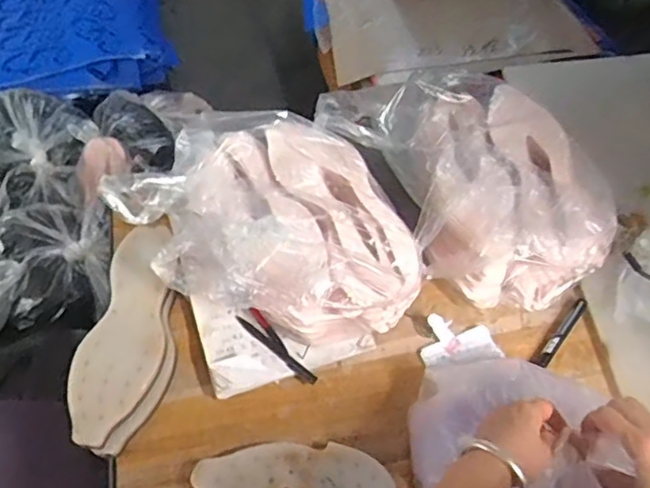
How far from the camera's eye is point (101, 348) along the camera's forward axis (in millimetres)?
738

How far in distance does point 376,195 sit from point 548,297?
260mm

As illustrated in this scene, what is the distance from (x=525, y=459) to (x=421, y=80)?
0.522 meters

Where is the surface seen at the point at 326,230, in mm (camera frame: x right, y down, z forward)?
(1, -15, 722)

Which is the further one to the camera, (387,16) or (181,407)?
(387,16)

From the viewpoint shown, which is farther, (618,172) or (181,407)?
(618,172)

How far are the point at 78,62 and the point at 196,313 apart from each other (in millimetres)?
1355

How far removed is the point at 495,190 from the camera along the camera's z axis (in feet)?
2.458

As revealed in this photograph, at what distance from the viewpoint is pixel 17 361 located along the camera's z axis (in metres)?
1.103

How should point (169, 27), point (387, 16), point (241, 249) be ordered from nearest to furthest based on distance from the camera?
point (241, 249) → point (387, 16) → point (169, 27)

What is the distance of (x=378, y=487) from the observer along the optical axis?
65.9 cm

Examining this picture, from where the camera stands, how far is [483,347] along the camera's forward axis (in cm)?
76.7

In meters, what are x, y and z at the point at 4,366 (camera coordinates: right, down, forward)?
(-0.570, 0.218, 1.098)

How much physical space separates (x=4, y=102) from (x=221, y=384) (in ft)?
3.969

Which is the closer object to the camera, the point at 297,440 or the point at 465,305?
the point at 297,440

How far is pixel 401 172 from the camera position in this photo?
81.6cm

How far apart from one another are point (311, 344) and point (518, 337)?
10.20 inches

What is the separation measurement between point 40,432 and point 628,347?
87.9 centimetres

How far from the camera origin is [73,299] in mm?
1232

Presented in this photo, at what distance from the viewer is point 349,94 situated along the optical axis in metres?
0.860

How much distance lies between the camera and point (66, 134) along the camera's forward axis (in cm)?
154.8

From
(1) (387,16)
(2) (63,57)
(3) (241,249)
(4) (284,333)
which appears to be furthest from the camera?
(2) (63,57)

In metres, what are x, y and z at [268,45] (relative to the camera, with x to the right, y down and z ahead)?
(-0.213, -0.745, 2.319)
